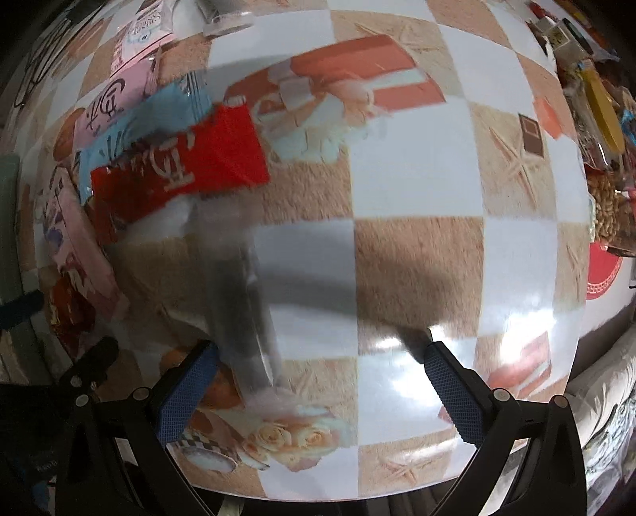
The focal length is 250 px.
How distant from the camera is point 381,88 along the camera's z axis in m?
0.08

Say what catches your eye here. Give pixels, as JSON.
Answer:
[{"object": "red mat", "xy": [604, 270]}]

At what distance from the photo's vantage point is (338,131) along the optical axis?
0.09m

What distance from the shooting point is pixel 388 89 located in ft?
0.28

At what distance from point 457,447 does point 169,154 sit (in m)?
0.23

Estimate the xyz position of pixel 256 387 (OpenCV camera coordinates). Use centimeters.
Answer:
(-3.2, 5.8, 10.9)

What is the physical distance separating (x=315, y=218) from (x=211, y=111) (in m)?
0.07

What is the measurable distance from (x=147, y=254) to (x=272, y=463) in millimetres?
139

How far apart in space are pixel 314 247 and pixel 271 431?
0.334 feet

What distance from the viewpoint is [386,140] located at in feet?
0.29

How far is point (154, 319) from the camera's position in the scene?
0.340 ft

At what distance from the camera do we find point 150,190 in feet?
0.25

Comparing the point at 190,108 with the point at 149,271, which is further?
the point at 149,271

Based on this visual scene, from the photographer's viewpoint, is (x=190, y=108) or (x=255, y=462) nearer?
(x=190, y=108)

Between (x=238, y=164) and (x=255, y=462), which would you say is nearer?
(x=238, y=164)

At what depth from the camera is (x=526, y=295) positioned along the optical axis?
0.10 meters

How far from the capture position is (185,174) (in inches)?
2.98

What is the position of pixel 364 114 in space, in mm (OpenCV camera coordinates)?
(19, -66, 87)
